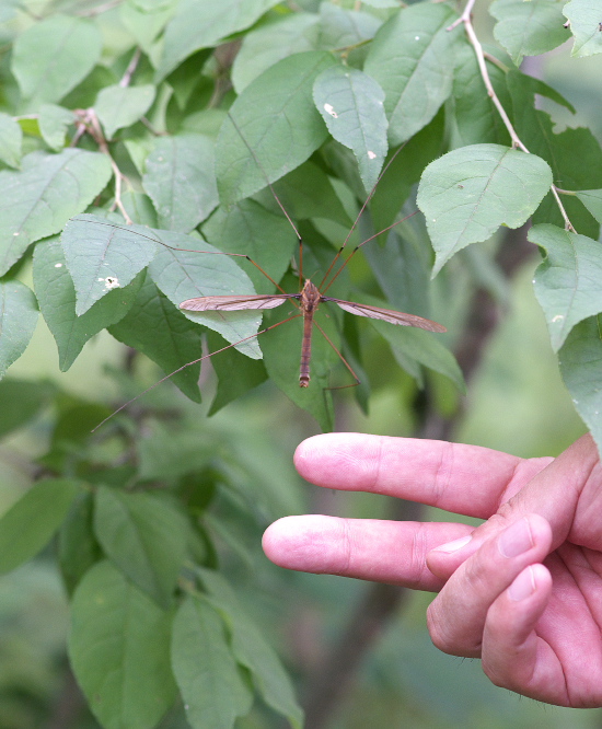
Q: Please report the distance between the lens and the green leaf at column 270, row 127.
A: 284 mm.
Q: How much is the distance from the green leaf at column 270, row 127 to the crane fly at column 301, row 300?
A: 51 mm.
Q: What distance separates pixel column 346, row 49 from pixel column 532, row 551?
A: 157 mm.
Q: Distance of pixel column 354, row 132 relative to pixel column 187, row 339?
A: 72 mm.
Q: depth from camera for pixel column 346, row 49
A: 306 mm.
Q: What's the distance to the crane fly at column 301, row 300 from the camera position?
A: 300 mm.
